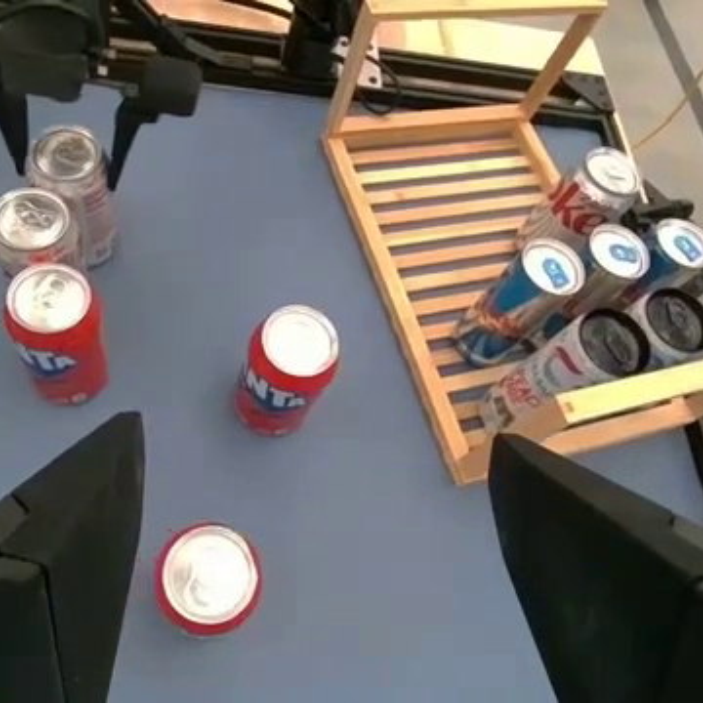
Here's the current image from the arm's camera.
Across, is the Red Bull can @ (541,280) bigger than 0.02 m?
yes
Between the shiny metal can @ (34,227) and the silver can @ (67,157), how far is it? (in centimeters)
about 6.9 cm
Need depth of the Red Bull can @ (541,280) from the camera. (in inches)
about 19.0 in
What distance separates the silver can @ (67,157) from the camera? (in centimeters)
about 47.8 cm
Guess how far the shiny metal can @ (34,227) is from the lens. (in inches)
about 17.5 in
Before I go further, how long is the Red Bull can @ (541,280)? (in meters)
about 0.135 m
